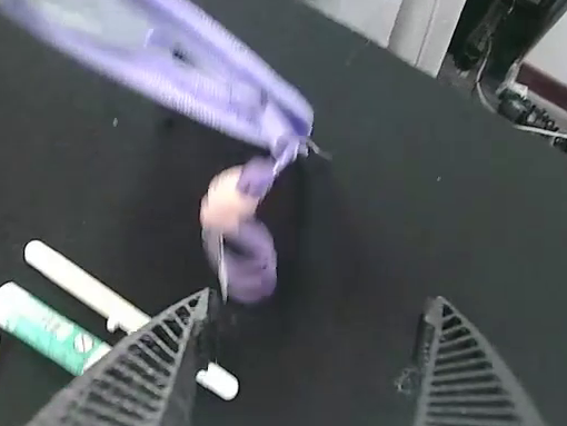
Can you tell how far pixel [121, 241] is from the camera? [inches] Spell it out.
Twelve inches.

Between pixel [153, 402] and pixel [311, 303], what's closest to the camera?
Pixel [153, 402].

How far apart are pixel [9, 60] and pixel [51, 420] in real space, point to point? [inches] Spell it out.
Thirteen inches.

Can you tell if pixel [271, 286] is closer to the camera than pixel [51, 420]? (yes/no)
No.

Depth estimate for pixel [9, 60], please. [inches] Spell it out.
Thirteen inches.

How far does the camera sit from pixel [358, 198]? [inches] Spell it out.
Fourteen inches.

